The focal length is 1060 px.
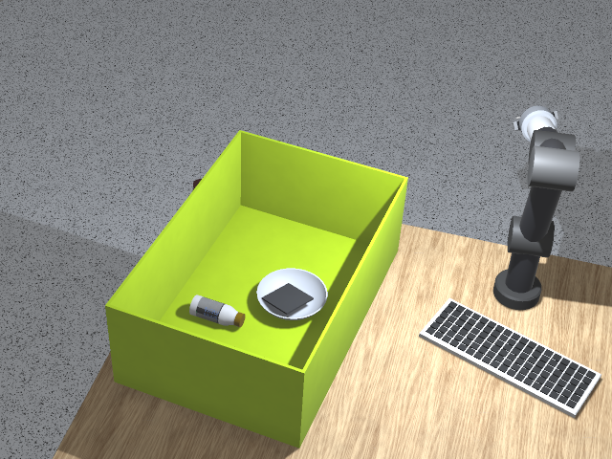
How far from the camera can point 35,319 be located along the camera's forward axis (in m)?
3.347

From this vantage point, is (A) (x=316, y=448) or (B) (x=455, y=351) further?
(B) (x=455, y=351)

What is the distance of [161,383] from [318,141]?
2.178m

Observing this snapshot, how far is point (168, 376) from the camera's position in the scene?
2.025m

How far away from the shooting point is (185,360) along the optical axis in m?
1.973

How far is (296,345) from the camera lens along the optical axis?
2198 millimetres

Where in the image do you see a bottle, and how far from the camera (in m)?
(216,312), 2.205 m

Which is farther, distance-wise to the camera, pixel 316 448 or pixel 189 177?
pixel 189 177

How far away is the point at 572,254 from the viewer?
3.684 meters

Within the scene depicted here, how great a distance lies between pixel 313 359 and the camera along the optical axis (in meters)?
1.896

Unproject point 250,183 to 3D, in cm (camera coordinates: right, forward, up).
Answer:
(-13.1, 246.3, 10.8)

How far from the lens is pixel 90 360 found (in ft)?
10.603

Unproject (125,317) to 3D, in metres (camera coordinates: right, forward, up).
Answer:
(-0.335, 1.961, -0.164)

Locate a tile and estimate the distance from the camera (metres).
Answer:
[287,298], 2.257 metres

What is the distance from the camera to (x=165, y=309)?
2248 mm

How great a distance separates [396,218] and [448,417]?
0.453 meters

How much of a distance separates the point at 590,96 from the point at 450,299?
2.397 metres

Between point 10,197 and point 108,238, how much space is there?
425 millimetres

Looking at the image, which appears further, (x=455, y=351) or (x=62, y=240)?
(x=62, y=240)
